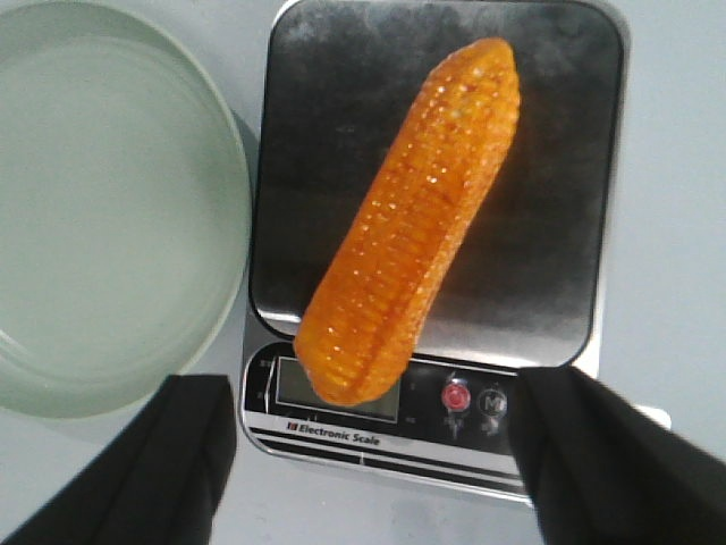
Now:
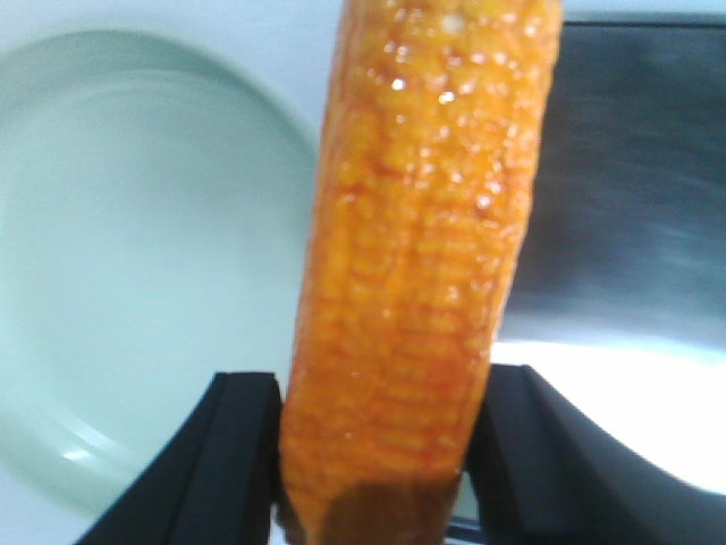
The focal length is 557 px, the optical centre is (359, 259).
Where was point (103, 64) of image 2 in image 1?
[39, 35]
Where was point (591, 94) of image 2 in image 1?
[398, 52]
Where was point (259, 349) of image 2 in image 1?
[161, 274]
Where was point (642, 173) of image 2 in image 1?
hidden
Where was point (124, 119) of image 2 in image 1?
[56, 82]
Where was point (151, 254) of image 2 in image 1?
[75, 195]
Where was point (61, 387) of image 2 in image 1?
out of view
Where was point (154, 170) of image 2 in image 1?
[80, 124]
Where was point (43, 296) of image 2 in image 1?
out of view
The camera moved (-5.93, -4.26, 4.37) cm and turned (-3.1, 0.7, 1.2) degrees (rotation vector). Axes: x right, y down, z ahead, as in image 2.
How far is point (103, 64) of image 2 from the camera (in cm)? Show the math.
Same point in image 1: (39, 35)
Lens distortion: small
With the camera's turn undone = (39, 35) rotated by (3.1, -0.7, -1.2) degrees = (17, 4)
Parallax in x = 17 − 103 = -86 px
Pixels from centre = 17 − 359 = -342 px
Depth = (focal length × move right − pixels from centre × move ahead) ÷ parallax = (557 × (-5.93) − (-342) × 4.37) ÷ (-86) = (-3303.01 − (-1494.54)) ÷ (-86) = -1808.47 ÷ (-86) = 21.0 cm
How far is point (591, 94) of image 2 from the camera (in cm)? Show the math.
Same point in image 1: (398, 52)
Lens distortion: small
With the camera's turn undone = (398, 52) rotated by (3.1, -0.7, -1.2) degrees = (387, 16)
Parallax in x = 387 − 591 = -204 px
Pixels from centre = 387 − 359 = 28 px
Depth = (focal length × move right − pixels from centre × move ahead) ÷ parallax = (557 × (-5.93) − 28 × 4.37) ÷ (-204) = (-3303.01 − 122.36) ÷ (-204) = -3425.37 ÷ (-204) = 16.8 cm
